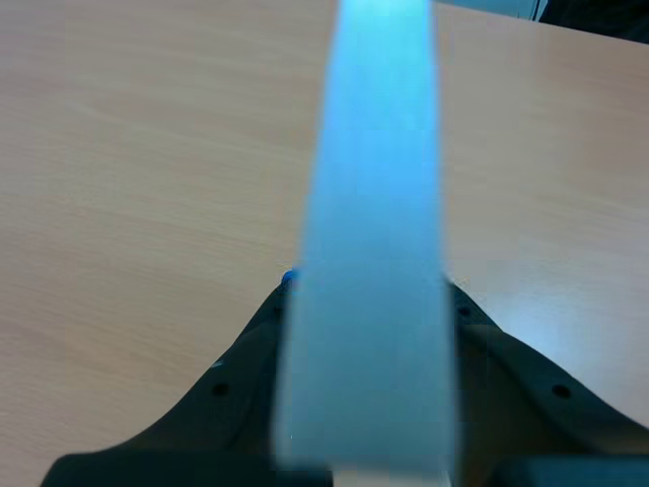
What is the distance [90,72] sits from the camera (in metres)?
0.267

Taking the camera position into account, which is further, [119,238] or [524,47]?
[524,47]

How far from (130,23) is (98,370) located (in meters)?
0.279

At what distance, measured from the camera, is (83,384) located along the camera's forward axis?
0.152 metres

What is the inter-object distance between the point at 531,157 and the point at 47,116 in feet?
1.017

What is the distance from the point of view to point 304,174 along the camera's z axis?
0.765 ft

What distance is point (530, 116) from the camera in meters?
0.301

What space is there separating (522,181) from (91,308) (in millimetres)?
252

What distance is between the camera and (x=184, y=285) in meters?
0.182

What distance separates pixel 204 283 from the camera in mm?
184

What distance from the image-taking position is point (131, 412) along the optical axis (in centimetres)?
14.9

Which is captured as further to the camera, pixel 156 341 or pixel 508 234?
pixel 508 234

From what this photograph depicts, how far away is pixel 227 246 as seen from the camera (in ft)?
0.650

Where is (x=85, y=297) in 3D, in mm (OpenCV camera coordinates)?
(-106, 20, 173)

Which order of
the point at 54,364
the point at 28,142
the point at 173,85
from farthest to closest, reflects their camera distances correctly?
the point at 173,85 → the point at 28,142 → the point at 54,364

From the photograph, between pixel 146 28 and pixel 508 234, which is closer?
pixel 508 234

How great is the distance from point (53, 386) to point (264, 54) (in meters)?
0.262

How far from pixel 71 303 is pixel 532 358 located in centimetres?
17.7

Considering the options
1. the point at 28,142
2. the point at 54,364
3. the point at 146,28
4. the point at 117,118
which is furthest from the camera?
the point at 146,28

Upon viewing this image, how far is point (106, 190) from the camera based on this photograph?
0.210m

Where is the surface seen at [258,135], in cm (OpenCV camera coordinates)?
(-4.4, -7.3, 24.9)

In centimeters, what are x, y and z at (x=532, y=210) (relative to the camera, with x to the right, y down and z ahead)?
(12.4, -2.5, 24.0)

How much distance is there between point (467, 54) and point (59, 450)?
1.271 feet
